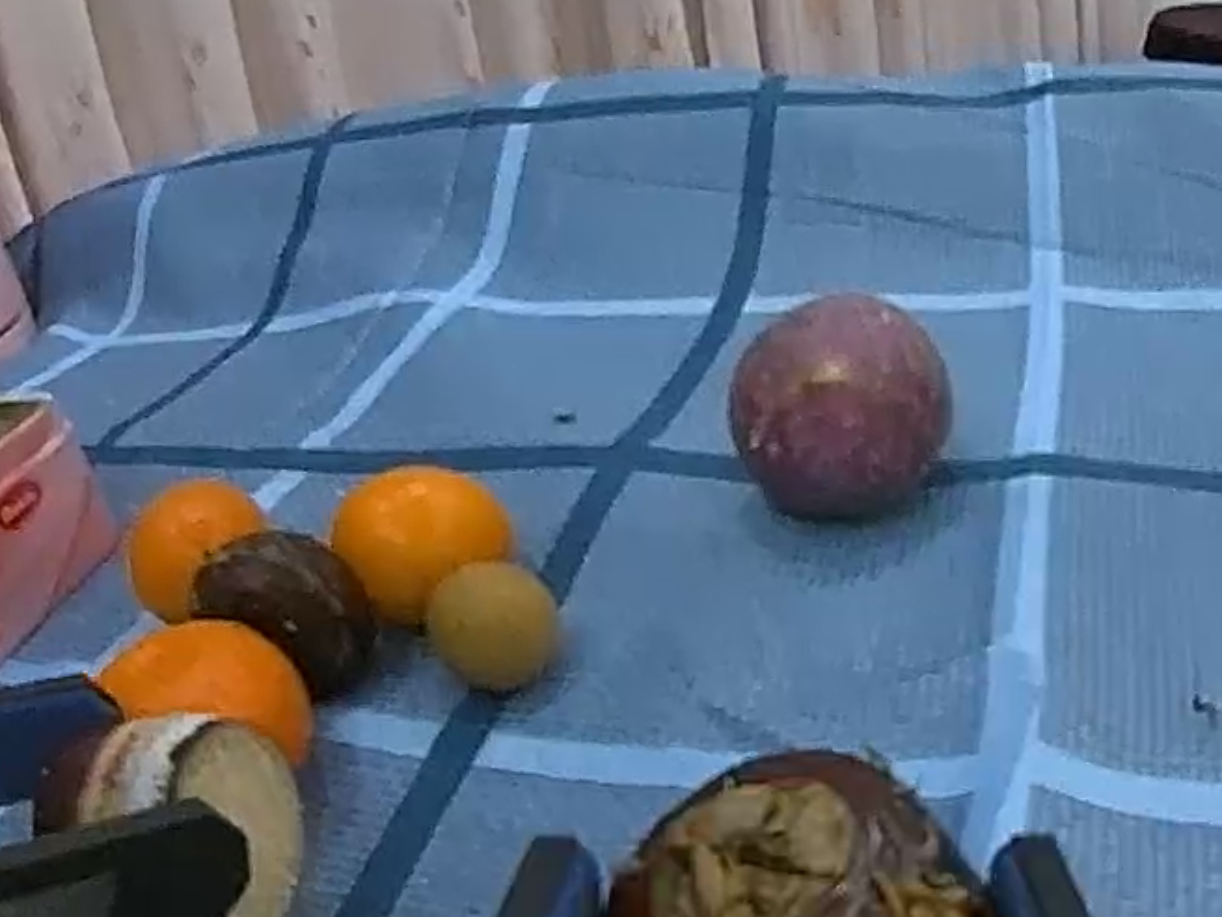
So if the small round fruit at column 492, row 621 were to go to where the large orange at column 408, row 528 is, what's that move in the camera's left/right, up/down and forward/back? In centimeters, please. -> left: 2.3 cm, up: 1.9 cm, forward: 1.5 cm
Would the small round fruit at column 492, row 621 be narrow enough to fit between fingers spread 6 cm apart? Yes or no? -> yes
